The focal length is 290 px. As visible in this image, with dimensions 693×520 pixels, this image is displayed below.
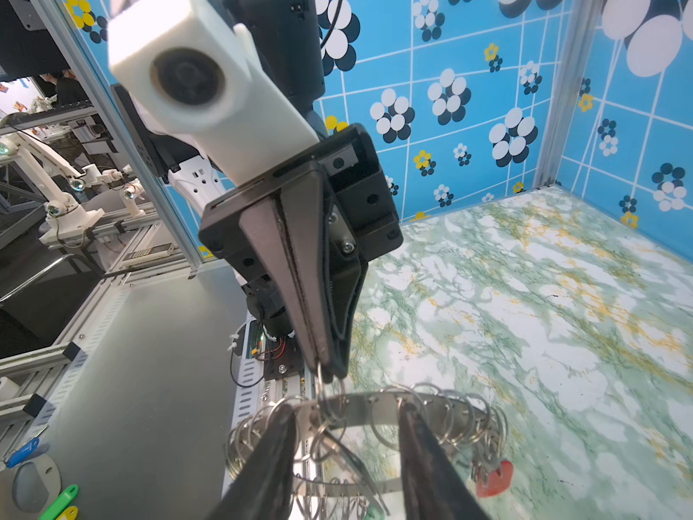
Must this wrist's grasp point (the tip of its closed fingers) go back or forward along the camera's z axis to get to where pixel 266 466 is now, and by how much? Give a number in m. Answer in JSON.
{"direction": "back", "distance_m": 0.026}

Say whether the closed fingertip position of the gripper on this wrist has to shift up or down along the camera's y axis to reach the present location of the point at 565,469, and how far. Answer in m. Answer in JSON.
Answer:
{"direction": "down", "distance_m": 0.184}

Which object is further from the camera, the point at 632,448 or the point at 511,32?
the point at 511,32

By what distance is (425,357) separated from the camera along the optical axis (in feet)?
1.602

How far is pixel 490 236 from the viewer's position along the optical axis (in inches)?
26.76

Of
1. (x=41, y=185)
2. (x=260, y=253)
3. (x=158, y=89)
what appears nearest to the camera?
(x=158, y=89)

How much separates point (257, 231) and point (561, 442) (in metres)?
0.448

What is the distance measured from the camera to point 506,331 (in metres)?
0.495

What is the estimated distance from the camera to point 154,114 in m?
0.099

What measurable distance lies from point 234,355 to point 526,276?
0.581 m

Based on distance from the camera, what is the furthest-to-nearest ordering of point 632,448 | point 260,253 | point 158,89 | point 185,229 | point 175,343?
point 185,229 > point 175,343 > point 632,448 > point 260,253 > point 158,89

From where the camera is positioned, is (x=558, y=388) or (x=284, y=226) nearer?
(x=284, y=226)

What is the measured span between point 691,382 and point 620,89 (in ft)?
1.815

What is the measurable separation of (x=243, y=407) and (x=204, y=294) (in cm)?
32.4

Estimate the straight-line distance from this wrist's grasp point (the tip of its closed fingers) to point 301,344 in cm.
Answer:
3.1

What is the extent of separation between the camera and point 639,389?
1.297 ft

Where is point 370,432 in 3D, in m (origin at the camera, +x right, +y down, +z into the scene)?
(0.035, 0.228, 0.418)

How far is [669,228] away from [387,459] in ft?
2.693

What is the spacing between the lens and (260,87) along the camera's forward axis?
114 millimetres

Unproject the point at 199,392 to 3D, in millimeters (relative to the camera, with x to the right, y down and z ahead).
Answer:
(-256, 215, 513)

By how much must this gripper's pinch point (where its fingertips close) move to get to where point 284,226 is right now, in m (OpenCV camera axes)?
(-0.028, -0.063, 0.041)

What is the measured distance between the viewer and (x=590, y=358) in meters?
0.437

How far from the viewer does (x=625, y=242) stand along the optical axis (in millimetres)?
591

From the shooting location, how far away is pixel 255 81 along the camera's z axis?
0.111 meters

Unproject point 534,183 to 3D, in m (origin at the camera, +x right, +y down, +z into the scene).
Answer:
(0.560, -0.215, 0.865)

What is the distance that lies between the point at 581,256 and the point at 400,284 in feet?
1.187

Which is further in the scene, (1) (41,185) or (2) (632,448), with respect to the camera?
(1) (41,185)
